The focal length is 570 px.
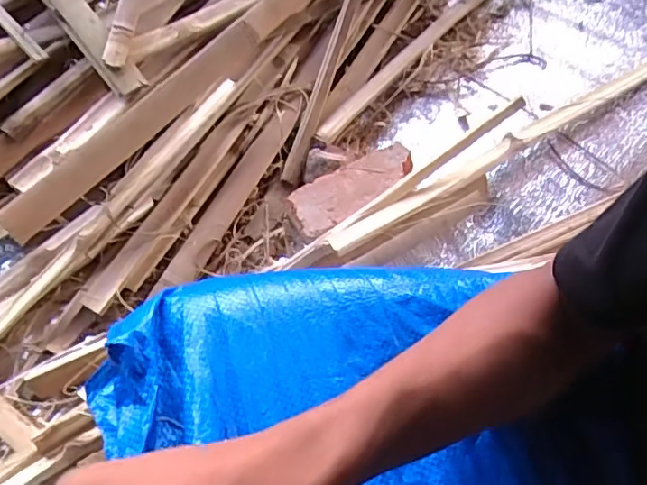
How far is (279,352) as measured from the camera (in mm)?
417

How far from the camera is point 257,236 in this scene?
2.163 ft

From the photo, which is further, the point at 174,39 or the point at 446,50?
the point at 446,50

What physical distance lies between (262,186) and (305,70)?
0.595 feet

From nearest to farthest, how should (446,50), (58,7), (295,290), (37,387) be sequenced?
(295,290), (37,387), (58,7), (446,50)

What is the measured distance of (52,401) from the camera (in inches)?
22.90

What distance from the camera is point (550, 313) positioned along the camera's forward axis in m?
0.343

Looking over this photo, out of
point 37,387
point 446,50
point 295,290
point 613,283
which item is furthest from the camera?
point 446,50

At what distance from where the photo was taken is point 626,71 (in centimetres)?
72.6

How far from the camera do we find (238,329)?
424mm

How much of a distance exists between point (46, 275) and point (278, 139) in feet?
0.987

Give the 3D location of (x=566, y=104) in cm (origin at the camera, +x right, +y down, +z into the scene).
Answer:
(30.3, -17.3, 70.9)

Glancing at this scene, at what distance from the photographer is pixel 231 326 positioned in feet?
1.395

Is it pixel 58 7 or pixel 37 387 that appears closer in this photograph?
pixel 37 387

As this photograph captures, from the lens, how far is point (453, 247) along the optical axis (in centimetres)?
63.0

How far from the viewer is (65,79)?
64.9cm

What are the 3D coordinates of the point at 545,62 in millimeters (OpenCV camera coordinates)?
(291, -235, 745)

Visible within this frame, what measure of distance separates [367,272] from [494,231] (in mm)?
224

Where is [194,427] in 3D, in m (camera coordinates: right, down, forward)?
(-0.087, 0.125, 0.379)

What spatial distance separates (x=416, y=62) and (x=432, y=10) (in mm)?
126

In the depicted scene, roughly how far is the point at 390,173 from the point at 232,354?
31.2 cm

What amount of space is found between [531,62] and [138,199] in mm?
533

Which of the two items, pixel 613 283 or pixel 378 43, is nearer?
pixel 613 283
